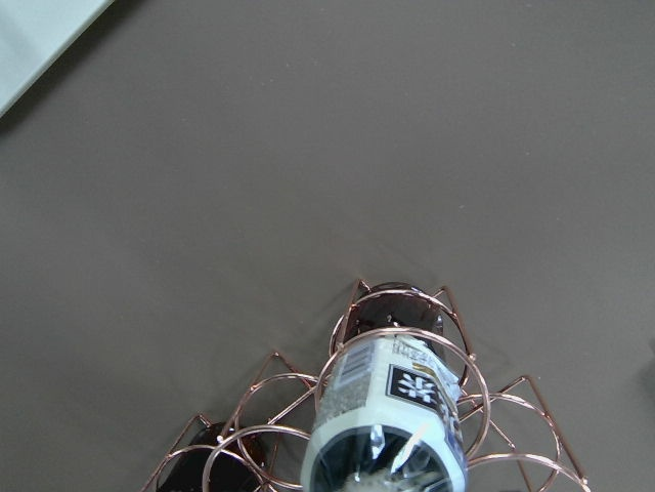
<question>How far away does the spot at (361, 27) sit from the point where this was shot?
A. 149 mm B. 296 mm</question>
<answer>B</answer>
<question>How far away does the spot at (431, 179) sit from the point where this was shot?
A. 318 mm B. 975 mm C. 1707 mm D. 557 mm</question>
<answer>A</answer>
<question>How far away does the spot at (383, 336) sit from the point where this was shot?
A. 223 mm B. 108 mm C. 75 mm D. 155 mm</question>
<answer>A</answer>
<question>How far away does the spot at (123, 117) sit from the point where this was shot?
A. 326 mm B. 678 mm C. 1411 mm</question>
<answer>A</answer>
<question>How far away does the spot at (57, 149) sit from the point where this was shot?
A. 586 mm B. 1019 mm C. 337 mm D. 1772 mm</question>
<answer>C</answer>
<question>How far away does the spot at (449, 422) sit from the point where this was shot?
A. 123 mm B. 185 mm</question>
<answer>B</answer>
